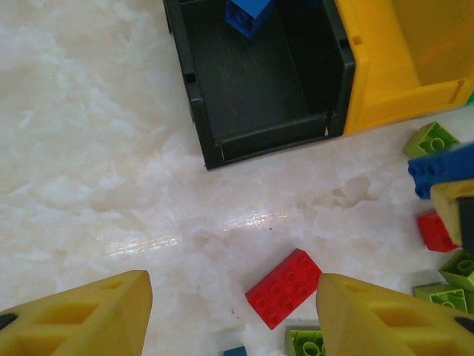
Query: Horizontally speaking, is the red lego at (x=293, y=279) right of the tool tip? (yes/no)
Result: yes
Query: State the lateral offset of the black container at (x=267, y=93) with respect to the gripper tips. Measure in meters.
Result: right: 0.031 m
Query: would 0.15 m of forward travel leave the gripper short of the blue brick at (x=246, y=15)
(yes/no)
Result: yes
Query: How far laterally do the gripper fingers have to travel to be aligned with the blue brick at (x=246, y=15) (meters)?
Result: right: 0.010 m
Query: Given the gripper's current pointing direction, how far ahead of the fingertips is the black container (meters)?
Result: 0.216 m
